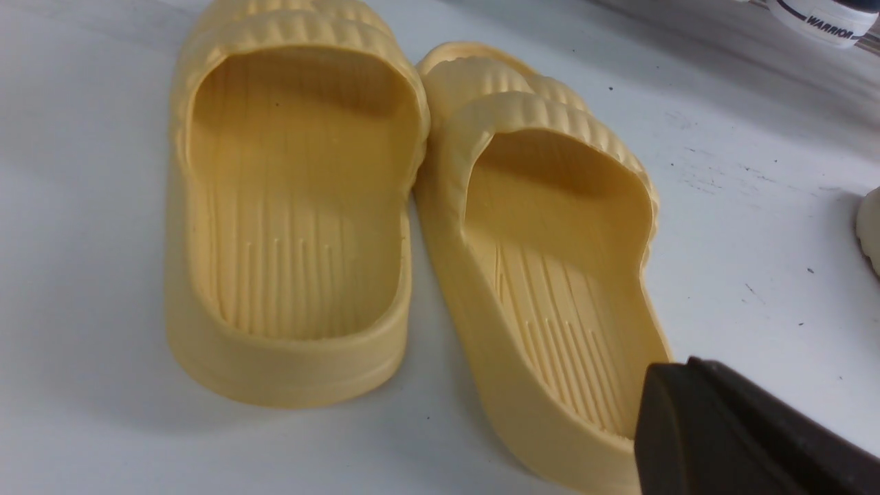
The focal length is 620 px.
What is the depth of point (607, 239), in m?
0.28
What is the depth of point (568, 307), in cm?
25.7
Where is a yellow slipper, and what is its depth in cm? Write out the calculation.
Location: (551, 275)
Edge pixels: (437, 278), (646, 259)
Size in the image = sqrt((646 - 437)^2 + (278 - 259)^2) = 210 px
Physical size: about 9.3 cm
Depth = focal length * physical size / size in the image = 620 * 9.3 / 210 = 27.5 cm
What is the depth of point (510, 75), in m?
0.29
